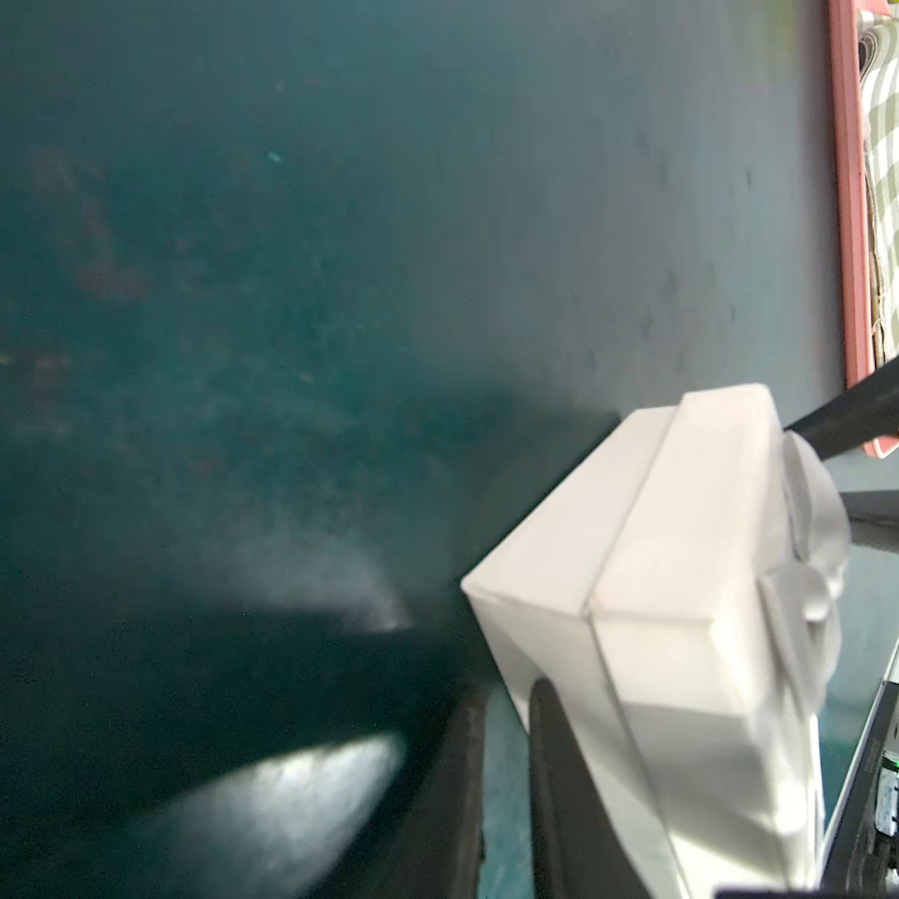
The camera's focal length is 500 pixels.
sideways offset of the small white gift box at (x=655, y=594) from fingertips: Right 2.2 centimeters.
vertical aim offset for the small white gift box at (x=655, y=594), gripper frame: Up 3.4 centimeters.
